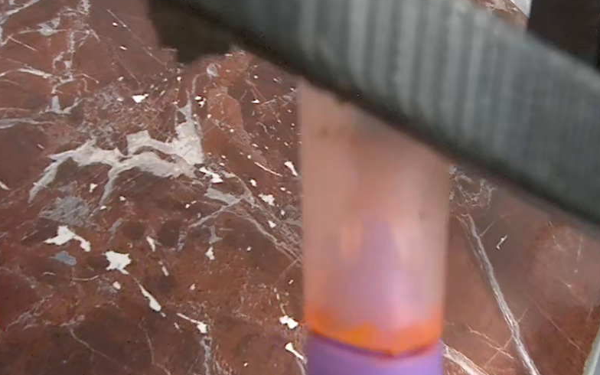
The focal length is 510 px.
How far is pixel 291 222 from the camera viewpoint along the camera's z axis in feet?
0.946

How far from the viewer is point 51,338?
0.219 meters

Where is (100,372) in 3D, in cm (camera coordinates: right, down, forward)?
(-7.6, 6.8, 21.7)

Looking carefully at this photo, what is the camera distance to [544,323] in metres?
0.311

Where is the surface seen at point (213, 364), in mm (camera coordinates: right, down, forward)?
(-36, 72, 232)

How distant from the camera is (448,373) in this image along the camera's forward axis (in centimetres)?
26.8

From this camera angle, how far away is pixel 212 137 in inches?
11.92

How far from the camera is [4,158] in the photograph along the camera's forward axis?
25.5 centimetres

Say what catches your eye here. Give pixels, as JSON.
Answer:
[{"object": "translucent pen cap", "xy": [372, 208]}]

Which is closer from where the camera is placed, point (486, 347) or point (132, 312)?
point (132, 312)

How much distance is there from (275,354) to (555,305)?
19.7 cm

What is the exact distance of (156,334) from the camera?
232 mm

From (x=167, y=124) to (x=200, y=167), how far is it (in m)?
0.030

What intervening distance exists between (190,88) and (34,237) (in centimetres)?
11.9

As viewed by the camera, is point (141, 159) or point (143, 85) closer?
point (141, 159)

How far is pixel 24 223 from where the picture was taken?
0.792 ft

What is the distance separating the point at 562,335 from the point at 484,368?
0.074 metres
